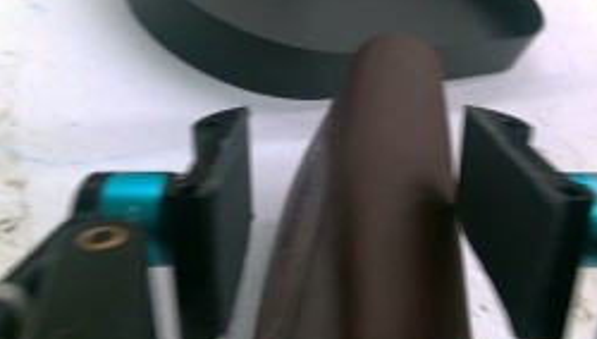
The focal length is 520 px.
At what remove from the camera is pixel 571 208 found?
0.074 m

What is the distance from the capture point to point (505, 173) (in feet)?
0.289

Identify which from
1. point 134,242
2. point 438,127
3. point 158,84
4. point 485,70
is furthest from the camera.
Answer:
point 485,70

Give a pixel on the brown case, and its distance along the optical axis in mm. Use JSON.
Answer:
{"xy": [366, 254], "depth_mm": 90}

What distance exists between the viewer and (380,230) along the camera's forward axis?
0.093 metres

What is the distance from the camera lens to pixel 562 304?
8.0cm

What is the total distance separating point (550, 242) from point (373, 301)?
2.8 cm

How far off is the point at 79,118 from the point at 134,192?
128 millimetres

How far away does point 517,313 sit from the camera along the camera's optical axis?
86 millimetres

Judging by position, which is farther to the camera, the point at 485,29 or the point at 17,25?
the point at 485,29

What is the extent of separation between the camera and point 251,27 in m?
0.276

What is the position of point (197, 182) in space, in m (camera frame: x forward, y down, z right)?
(0.082, 0.002, -0.016)

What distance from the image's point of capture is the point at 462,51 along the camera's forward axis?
0.954ft

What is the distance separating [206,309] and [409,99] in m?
0.083

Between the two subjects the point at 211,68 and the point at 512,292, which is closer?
the point at 512,292

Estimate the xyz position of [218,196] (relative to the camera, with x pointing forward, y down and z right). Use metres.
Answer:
(0.082, 0.004, -0.012)

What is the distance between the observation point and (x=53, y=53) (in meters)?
0.214

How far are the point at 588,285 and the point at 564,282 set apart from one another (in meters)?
0.184
